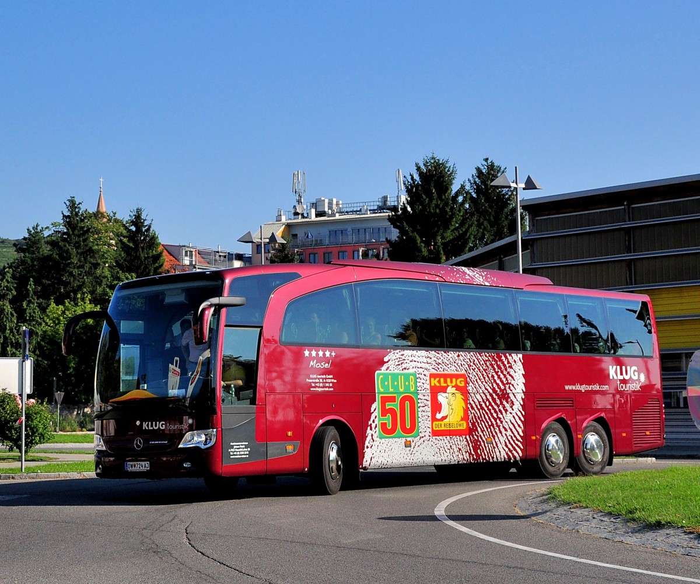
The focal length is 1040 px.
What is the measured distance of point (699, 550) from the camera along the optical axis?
945cm

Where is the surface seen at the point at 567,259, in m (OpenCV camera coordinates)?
(8.21, -1.23, 39.31)

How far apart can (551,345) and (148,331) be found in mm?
9049

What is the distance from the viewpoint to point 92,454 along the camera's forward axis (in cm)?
3170

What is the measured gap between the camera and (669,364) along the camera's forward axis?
120 feet

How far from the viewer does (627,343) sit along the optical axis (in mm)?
22672

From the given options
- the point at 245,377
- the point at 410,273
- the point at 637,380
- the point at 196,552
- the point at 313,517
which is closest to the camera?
the point at 196,552

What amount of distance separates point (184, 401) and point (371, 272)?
4.36 metres

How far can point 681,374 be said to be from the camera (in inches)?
1431

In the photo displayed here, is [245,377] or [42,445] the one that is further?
[42,445]

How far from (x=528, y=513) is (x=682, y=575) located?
15.7 ft

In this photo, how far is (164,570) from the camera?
8.53 m

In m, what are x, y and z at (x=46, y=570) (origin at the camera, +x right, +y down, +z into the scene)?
(-2.51, 2.31, 8.62)

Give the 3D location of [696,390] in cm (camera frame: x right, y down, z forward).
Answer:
(390, 111, 1170)

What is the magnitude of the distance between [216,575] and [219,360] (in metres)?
6.66

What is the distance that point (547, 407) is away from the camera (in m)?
20.7

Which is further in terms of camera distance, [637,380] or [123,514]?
[637,380]

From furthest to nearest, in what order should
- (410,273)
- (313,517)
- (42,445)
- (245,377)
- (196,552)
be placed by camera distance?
(42,445), (410,273), (245,377), (313,517), (196,552)

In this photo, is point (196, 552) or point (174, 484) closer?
point (196, 552)

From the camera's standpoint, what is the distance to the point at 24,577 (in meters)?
8.29

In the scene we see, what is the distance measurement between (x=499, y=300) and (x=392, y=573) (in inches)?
478

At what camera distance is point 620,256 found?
3750cm

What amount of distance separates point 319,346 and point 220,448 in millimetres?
2541
